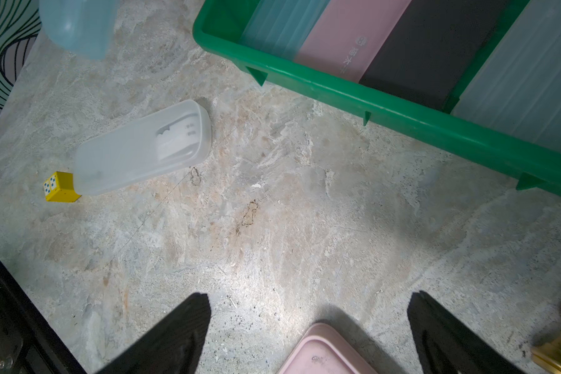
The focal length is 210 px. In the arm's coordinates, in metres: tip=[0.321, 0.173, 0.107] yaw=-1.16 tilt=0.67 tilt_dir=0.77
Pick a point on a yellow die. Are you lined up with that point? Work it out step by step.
Yellow die: pixel (59, 191)
Where the gripper would land if lowered vertically: (335, 261)
Error right in the picture ≈ -0.370 m
Error up in the picture ≈ 0.067 m
Picture right, in the arm's axes = (cos(yaw), sin(yaw)) = (cos(-1.16), sin(-1.16)) = (0.399, -0.917)
Picture up, in the arm's axes = (-sin(yaw), cos(yaw)) = (0.917, 0.399)
Move = error right × picture right + error up × picture up = -0.370 × (0.399, -0.917) + 0.067 × (0.917, 0.399) = (-0.086, 0.366) m
Target = tip + move = (0.321, 0.173) + (-0.086, 0.366) = (0.235, 0.539) m
Distance to move = √((-0.086)² + 0.366²) = 0.376 m
Lined up (within 0.02 m)? 0.376 ≥ 0.02, so no
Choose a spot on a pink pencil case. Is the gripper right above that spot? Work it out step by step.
Pink pencil case: pixel (355, 24)
Where the gripper would land if lowered vertically: (335, 261)
Error right in the picture ≈ 0.024 m
Error up in the picture ≈ 0.221 m
Picture right, in the arm's axes = (cos(yaw), sin(yaw)) = (cos(-1.16), sin(-1.16)) = (0.399, -0.917)
Picture up, in the arm's axes = (-sin(yaw), cos(yaw)) = (0.917, 0.399)
Move = error right × picture right + error up × picture up = 0.024 × (0.399, -0.917) + 0.221 × (0.917, 0.399) = (0.212, 0.066) m
Target = tip + move = (0.321, 0.173) + (0.212, 0.066) = (0.533, 0.239) m
Distance to move = √(0.212² + 0.066²) = 0.222 m
Lined up (within 0.02 m)? 0.222 ≥ 0.02, so no
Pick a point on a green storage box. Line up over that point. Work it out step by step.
Green storage box: pixel (542, 168)
Where the gripper would land if lowered vertically: (335, 261)
Error right in the picture ≈ 0.123 m
Error up in the picture ≈ 0.062 m
Picture right, in the arm's axes = (cos(yaw), sin(yaw)) = (cos(-1.16), sin(-1.16)) = (0.399, -0.917)
Picture up, in the arm's axes = (-sin(yaw), cos(yaw)) = (0.917, 0.399)
Move = error right × picture right + error up × picture up = 0.123 × (0.399, -0.917) + 0.062 × (0.917, 0.399) = (0.106, -0.088) m
Target = tip + move = (0.321, 0.173) + (0.106, -0.088) = (0.427, 0.085) m
Distance to move = √(0.106² + (-0.088)²) = 0.138 m
Lined up already (within 0.02 m)? 0.138 ≥ 0.02, so no
